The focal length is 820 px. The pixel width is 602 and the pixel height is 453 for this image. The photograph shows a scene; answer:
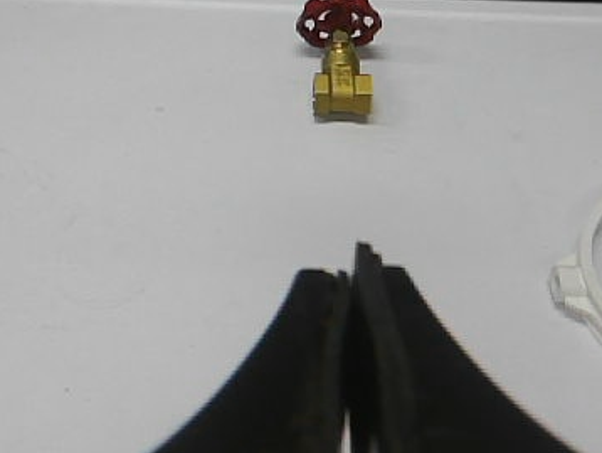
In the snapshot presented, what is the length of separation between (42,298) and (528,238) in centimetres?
24.6

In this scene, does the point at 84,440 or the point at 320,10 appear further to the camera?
the point at 320,10

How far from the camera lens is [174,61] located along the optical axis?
0.512 meters

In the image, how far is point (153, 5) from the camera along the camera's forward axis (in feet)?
1.791

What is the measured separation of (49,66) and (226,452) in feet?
1.534

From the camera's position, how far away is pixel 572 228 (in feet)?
1.452

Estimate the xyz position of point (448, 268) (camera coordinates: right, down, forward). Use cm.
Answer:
(7.5, 2.1, 42.3)

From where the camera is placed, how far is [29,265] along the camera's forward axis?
416mm

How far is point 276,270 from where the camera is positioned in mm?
418

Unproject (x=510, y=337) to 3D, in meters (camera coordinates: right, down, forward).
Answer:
(0.101, 0.053, 0.400)

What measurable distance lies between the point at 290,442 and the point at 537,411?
12.75 inches

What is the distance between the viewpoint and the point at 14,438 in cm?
36.3

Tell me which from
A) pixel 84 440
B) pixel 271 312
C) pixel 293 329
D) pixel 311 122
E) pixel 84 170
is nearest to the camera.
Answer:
pixel 293 329

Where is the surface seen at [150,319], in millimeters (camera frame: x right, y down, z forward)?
(-70, 42, 399)

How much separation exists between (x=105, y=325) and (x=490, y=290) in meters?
0.187

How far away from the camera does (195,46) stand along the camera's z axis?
52.2 cm

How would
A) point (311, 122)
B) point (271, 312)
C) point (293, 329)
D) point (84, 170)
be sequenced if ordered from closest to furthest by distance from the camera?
point (293, 329) → point (271, 312) → point (84, 170) → point (311, 122)

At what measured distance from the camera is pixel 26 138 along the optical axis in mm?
466

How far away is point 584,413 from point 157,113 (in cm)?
27.9

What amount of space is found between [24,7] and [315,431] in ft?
1.703

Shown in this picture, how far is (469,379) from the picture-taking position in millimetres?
90

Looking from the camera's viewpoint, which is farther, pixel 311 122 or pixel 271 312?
pixel 311 122

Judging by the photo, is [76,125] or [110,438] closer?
[110,438]
